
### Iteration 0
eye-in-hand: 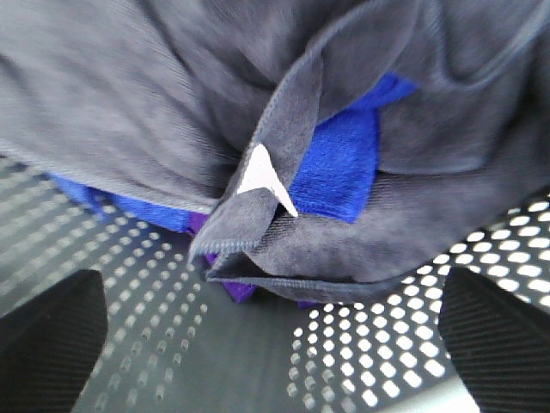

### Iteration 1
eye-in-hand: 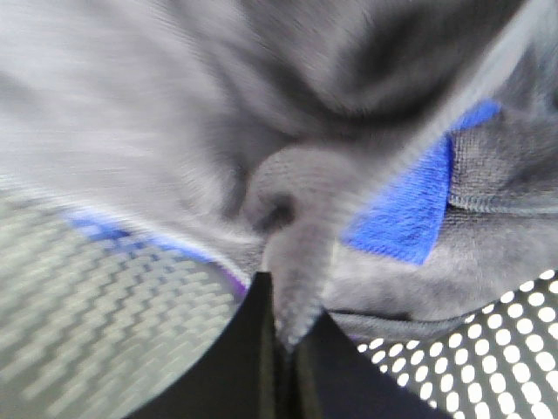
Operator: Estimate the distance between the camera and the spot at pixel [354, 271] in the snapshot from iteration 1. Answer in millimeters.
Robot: 215
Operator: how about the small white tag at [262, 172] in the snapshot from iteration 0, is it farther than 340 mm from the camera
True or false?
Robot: False
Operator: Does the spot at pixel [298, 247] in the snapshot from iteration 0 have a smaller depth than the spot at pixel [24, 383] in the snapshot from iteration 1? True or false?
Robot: False
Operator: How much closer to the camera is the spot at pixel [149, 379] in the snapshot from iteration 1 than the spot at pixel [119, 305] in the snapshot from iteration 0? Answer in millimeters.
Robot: 37
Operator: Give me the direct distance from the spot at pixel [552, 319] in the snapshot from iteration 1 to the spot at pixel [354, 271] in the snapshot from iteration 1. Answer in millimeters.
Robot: 85
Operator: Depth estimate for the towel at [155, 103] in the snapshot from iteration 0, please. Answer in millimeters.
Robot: 220
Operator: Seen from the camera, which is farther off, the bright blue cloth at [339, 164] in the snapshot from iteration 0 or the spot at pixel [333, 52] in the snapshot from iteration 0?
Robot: bright blue cloth at [339, 164] in the snapshot from iteration 0
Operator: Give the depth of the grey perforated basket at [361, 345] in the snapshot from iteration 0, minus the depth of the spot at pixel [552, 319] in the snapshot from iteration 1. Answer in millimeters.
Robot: 32
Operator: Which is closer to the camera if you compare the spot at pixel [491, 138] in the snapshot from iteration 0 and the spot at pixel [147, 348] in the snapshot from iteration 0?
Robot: spot at pixel [491, 138] in the snapshot from iteration 0
